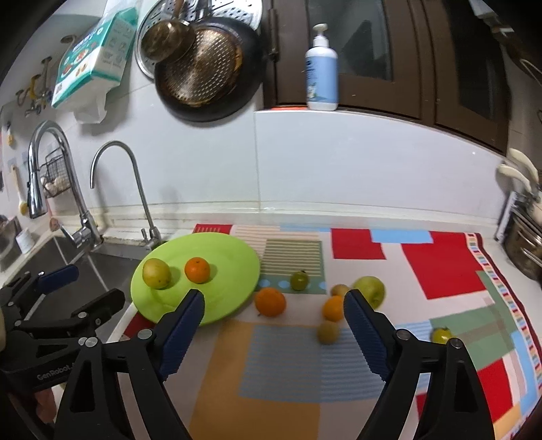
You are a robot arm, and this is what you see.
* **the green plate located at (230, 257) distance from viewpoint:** 35.2 centimeters
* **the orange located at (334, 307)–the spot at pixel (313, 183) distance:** 24.7 centimeters
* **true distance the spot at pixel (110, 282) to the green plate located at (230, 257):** 28.4 centimeters
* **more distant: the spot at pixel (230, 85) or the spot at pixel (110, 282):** The spot at pixel (110, 282)
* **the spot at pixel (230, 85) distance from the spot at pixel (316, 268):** 33.9 centimeters
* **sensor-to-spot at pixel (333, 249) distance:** 37.6 centimeters
